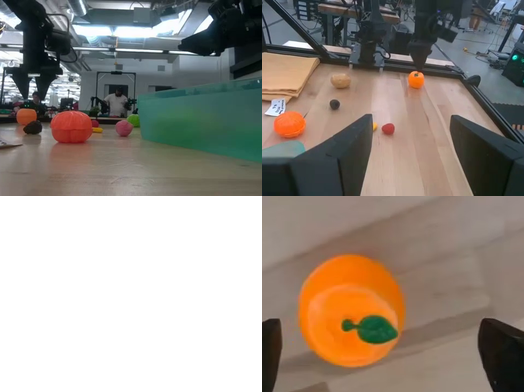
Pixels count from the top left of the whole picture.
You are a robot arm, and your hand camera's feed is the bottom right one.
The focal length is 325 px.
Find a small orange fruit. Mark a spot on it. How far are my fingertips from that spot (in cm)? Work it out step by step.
Where the fingertips would meet: pixel (377, 333), depth ≈ 11.0 cm
Small orange fruit: pixel (353, 312), depth ≈ 13.0 cm
Forward = object depth - fingertip depth = 13.0 - 11.0 = 2.0 cm
Right of the fingertips ≈ -0.7 cm
Down from the fingertips ≈ -0.5 cm
Distance = √(forward² + right² + down²) = √(2.0² + (-0.7)² + (-0.5)²) = 2.2 cm
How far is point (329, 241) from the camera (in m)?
0.162
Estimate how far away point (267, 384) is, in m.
0.095
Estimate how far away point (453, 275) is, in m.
0.163
